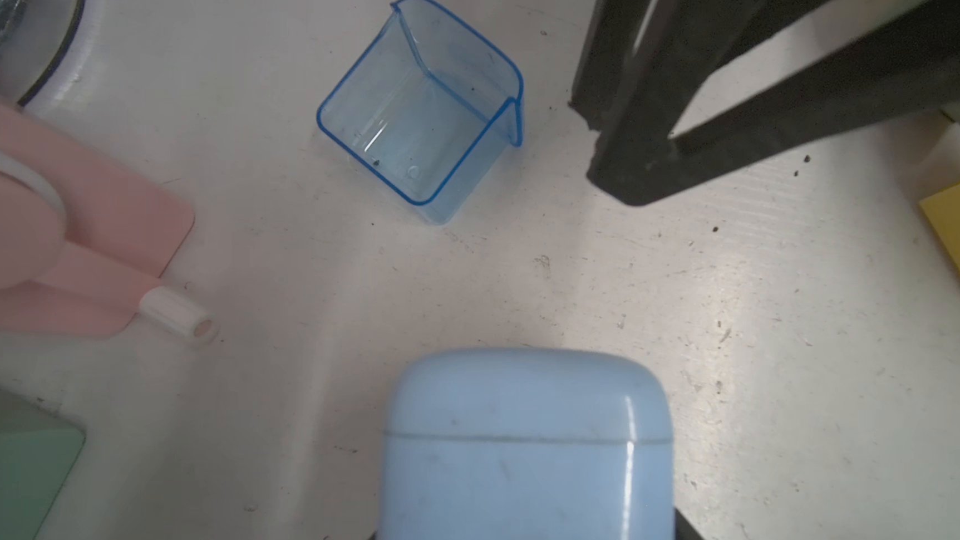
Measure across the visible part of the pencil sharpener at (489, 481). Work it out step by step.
Real size ≈ 5.5 cm
Opposite edges: (382, 481), (673, 481)
Size in the image = 673 − 382 = 291 px
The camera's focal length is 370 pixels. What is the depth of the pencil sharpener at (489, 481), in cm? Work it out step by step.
Depth = focal length × real size / size in the image = 370 × 5.5 / 291 = 7.0 cm
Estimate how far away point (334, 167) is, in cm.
15.6
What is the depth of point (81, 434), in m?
0.135
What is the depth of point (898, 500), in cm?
13.8
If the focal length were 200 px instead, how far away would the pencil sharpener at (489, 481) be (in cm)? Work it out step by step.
Depth = focal length × real size / size in the image = 200 × 5.5 / 291 = 3.8 cm
